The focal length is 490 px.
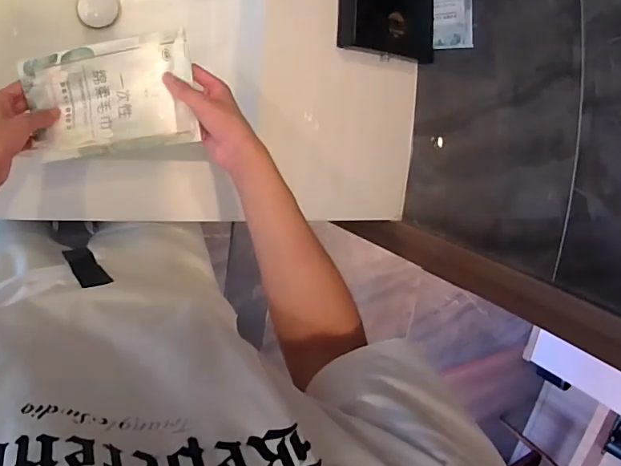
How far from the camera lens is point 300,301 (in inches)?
19.62

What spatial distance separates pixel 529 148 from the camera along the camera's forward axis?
2.240 ft

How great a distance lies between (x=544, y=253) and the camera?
657 millimetres

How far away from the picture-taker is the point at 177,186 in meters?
0.690

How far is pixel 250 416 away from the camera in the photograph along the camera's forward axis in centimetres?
31.7

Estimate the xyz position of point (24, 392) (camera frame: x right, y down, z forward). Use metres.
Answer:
(-0.183, 0.113, 0.277)

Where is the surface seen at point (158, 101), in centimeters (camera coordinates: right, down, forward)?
(-17.6, -15.6, 54.7)

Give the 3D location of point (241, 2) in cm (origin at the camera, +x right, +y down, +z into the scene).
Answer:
(-9.6, -37.2, 73.5)

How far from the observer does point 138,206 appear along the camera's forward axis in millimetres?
671

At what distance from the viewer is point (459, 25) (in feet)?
2.528

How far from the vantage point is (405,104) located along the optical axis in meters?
0.880

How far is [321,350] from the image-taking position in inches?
18.94
